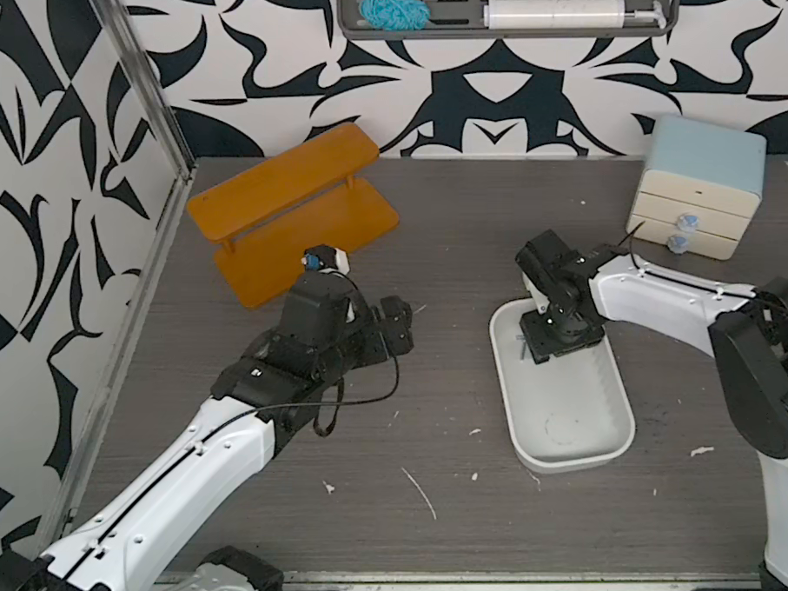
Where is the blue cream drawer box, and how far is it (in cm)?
(699, 185), 98.6 cm
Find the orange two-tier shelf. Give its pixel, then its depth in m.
(267, 218), 0.961 m
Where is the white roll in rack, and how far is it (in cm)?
(498, 13), 91.7 cm
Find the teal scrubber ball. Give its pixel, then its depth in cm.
(382, 4), 92.1 cm
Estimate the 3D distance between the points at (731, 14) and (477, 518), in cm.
82.8
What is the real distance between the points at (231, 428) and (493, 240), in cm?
64.2
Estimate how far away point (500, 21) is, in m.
0.918
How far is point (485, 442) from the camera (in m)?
0.892
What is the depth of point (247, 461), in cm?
54.1
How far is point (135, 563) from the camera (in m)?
0.434
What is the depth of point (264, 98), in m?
1.151
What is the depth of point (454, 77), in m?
1.127
